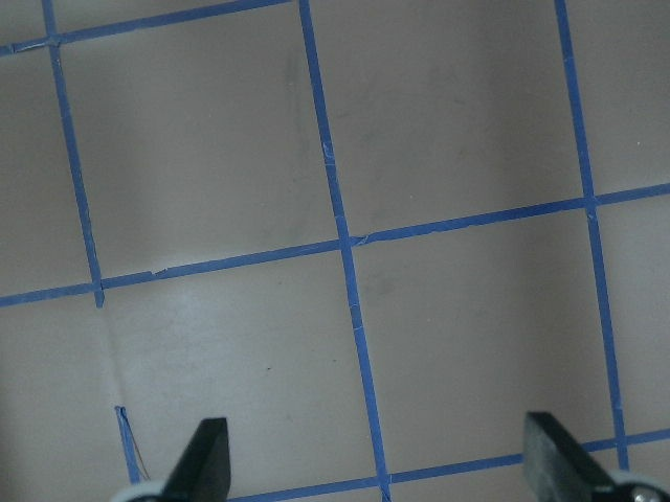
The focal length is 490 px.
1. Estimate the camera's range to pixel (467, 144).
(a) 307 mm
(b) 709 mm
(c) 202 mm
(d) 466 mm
(d)
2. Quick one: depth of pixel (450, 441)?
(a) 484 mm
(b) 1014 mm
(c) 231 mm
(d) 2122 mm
(a)
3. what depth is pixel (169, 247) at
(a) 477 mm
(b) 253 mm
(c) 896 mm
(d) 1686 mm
(a)
